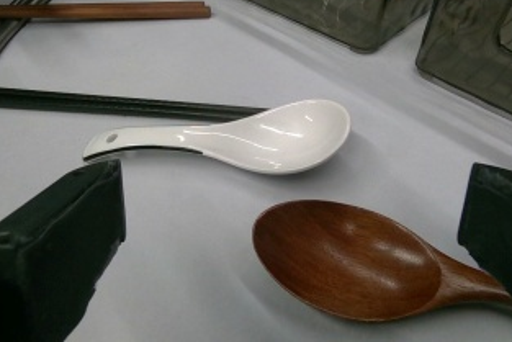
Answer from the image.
For the dark brown wooden spoon, the width is 36 mm.
The distance from the camera to the dark brown wooden spoon is 126 mm.
A ruler laid along the dark brown wooden spoon would read about 75 mm.
